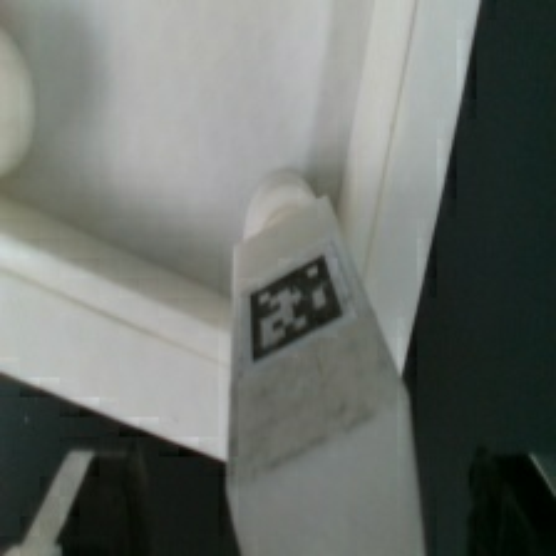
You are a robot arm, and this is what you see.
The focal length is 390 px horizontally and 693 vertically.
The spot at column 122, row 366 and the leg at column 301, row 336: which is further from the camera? the spot at column 122, row 366
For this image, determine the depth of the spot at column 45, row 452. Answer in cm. 16.5 centimetres
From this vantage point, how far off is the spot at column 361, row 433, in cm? 6.2 centimetres
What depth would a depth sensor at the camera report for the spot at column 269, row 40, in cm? 14.8 centimetres
